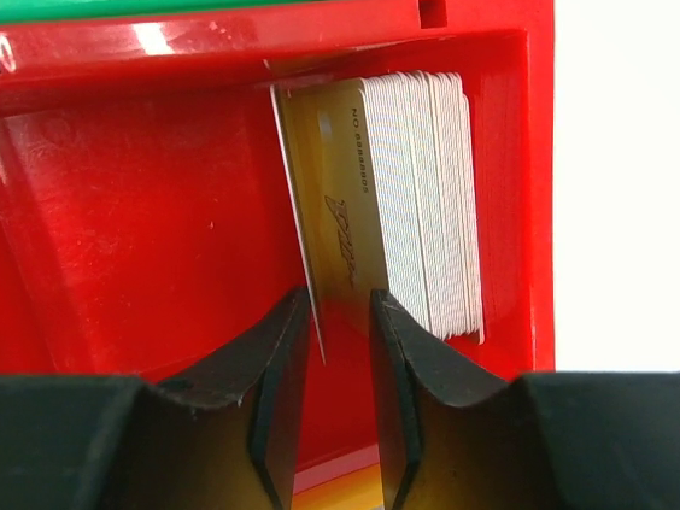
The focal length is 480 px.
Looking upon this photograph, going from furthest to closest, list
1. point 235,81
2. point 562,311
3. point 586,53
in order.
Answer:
point 562,311, point 586,53, point 235,81

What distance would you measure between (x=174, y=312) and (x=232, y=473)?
0.128 meters

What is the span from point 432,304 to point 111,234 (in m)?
0.110

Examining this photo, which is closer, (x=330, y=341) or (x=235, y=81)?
(x=235, y=81)

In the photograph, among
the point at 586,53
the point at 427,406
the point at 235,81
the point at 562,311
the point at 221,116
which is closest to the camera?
the point at 427,406

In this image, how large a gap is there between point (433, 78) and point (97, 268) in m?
0.126

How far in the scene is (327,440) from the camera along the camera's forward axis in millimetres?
144

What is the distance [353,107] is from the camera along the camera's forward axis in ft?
0.430

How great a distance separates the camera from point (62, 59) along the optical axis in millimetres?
82

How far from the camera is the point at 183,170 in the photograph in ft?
0.537

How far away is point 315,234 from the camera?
0.184m

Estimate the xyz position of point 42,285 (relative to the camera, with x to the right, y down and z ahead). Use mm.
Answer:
(-100, 10, 161)

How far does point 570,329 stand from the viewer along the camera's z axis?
259mm

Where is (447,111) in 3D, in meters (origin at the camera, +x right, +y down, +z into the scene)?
(0.031, -0.041, 0.133)

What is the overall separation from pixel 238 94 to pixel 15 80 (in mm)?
87

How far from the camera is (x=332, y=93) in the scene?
0.139 meters

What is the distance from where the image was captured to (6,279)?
0.492 ft

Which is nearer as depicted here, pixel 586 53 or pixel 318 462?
pixel 318 462

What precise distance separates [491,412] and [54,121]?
0.518ft

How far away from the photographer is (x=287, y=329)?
0.352 feet

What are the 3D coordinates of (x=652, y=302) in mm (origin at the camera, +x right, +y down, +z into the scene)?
(187, 28, 278)

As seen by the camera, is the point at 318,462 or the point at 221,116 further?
the point at 221,116

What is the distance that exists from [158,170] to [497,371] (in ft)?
0.437
